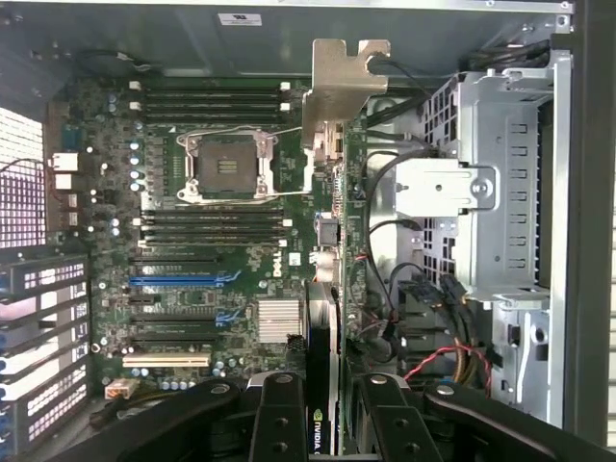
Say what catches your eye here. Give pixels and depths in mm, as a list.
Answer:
- gpu [323, 318]: 139 mm
- motherboard [221, 242]: 388 mm

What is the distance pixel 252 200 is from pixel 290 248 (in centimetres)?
6.2

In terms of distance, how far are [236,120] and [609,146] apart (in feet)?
1.02

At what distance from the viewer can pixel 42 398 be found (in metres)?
0.31

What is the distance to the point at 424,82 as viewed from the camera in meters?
0.39

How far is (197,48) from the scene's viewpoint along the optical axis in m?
0.33

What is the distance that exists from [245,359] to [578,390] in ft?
0.94

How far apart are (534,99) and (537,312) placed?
0.17m

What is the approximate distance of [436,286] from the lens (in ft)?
1.21

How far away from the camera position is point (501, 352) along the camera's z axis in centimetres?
31.7

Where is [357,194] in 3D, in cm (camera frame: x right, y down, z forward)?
(5.1, -4.1, 38.6)

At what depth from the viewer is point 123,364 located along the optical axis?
1.244ft

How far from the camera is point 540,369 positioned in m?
0.30

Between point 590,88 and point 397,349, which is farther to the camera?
point 397,349

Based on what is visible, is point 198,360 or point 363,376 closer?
point 363,376

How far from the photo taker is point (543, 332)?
0.28m

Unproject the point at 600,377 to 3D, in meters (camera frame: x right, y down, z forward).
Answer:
(0.201, 0.098, 0.257)

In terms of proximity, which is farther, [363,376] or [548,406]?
[548,406]
